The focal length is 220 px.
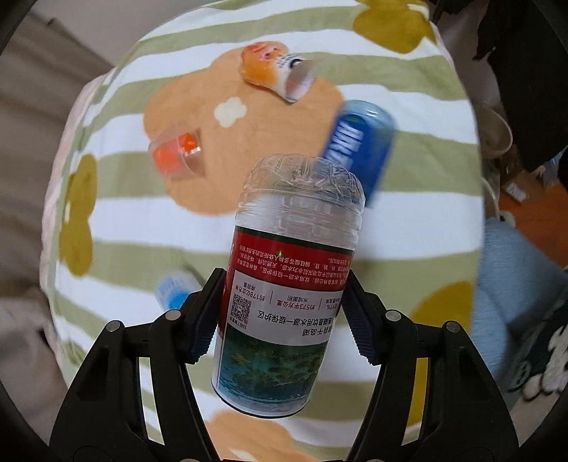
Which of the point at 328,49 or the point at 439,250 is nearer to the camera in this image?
the point at 439,250

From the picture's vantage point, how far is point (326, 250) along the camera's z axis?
0.257 feet

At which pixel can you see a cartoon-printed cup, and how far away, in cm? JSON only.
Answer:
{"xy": [277, 70], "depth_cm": 18.9}

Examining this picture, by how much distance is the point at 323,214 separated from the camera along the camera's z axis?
0.258 feet

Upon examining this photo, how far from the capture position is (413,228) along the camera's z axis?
0.198 metres

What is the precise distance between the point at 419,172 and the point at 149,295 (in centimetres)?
37.8

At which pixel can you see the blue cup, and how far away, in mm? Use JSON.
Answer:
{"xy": [358, 142], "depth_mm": 166}

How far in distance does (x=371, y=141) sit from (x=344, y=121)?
2.9cm

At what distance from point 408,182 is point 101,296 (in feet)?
1.562

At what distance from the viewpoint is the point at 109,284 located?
0.262 meters

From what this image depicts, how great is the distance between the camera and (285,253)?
0.075 m

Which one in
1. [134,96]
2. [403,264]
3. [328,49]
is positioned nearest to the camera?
[403,264]

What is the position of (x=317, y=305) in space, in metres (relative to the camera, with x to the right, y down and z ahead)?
(0.013, 0.031, 0.076)

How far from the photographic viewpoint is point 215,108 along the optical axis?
0.264 meters

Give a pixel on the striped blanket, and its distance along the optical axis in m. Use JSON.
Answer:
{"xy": [408, 220], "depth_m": 0.200}

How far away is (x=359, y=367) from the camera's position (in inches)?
7.53

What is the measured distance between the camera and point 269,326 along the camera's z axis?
2.80 inches

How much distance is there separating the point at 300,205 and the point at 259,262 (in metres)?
0.025

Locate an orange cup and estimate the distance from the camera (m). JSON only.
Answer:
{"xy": [177, 156], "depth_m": 0.262}

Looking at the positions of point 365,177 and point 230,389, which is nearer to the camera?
point 230,389

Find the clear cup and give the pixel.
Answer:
[287, 284]

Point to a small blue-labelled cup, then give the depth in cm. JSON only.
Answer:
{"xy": [170, 291], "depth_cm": 21.4}

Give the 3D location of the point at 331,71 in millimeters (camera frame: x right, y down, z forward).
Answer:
(65, -196, 234)
